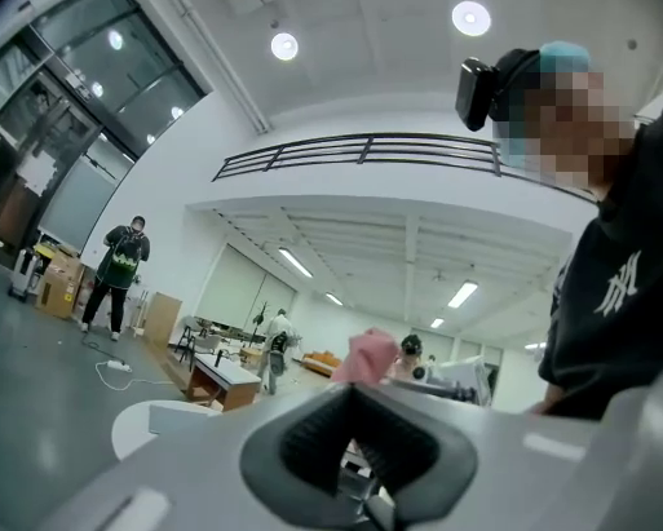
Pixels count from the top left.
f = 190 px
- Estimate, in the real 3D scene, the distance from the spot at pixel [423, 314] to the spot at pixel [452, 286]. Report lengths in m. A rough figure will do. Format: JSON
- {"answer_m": 2.3}
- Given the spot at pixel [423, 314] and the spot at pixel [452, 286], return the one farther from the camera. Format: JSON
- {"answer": "spot at pixel [423, 314]"}
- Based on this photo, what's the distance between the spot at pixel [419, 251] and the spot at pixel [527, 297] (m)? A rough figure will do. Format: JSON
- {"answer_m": 2.1}
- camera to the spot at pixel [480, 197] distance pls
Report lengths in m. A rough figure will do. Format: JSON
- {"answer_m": 1.4}
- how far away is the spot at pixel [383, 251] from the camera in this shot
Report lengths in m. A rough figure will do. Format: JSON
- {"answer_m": 3.0}
